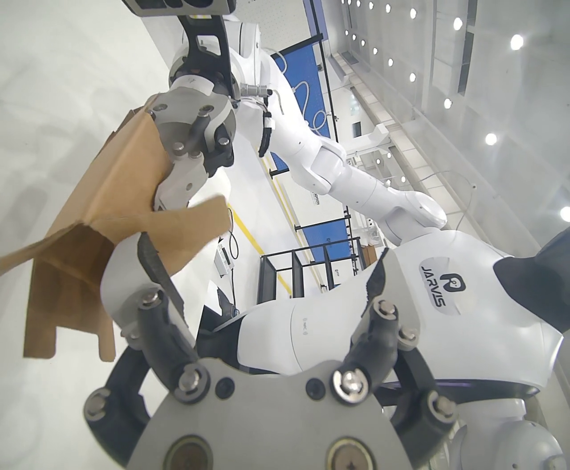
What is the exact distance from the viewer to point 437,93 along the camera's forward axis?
148.96 inches

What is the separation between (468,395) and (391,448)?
40.1cm

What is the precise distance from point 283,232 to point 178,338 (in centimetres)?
361.4

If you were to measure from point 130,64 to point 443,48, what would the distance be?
16.891ft

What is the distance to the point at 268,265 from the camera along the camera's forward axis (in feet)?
8.183

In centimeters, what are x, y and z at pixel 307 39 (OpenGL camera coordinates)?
(36.8, 208.7, -212.7)

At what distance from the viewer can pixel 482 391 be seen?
0.273 m

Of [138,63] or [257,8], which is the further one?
[257,8]

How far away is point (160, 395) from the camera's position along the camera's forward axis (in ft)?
1.055

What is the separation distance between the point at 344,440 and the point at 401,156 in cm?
596.1

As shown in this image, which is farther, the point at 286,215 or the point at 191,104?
the point at 286,215

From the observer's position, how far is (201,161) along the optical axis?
15.0cm

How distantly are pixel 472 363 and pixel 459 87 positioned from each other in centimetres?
502.0

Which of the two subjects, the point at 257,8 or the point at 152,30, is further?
the point at 257,8

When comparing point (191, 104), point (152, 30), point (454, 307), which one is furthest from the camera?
point (152, 30)

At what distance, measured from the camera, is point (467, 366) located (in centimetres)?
27.9

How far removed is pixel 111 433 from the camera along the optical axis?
54 millimetres

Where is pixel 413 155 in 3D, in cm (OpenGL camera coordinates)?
(317.4, 185.5, -465.0)

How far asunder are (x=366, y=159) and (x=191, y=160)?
246.75 inches

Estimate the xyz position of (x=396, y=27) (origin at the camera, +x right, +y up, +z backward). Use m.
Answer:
(2.588, 4.413, -4.075)

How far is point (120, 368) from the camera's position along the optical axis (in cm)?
7.5

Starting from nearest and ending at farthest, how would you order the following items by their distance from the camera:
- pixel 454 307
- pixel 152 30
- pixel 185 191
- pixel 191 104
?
pixel 185 191 → pixel 191 104 → pixel 454 307 → pixel 152 30

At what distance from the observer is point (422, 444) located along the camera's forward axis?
0.051 m
